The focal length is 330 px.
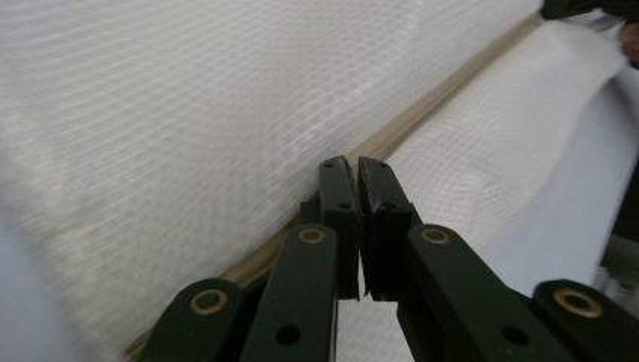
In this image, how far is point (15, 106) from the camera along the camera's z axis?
0.284 feet

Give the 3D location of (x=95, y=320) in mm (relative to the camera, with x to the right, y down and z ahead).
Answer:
(-58, 36, 84)

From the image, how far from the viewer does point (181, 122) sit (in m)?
0.105

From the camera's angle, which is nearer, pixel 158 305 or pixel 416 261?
pixel 416 261

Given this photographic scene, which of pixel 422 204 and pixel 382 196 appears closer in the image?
pixel 382 196

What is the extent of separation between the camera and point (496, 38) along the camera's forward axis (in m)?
0.220

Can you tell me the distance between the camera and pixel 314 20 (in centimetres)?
15.2

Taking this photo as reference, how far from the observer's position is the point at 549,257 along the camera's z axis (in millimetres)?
228

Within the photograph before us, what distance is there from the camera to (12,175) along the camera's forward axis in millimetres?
83

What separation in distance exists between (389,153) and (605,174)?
0.874 ft

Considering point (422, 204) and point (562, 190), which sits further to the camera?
point (562, 190)

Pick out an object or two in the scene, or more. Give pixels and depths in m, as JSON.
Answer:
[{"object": "zipper", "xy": [443, 97], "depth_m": 0.179}]

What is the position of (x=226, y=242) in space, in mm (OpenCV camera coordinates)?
(-29, 19, 101)

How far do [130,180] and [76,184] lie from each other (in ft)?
0.042

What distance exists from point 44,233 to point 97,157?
2.3 cm

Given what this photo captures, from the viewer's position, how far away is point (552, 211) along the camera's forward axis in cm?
23.9

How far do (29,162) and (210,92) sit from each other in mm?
54

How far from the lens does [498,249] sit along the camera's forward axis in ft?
0.659
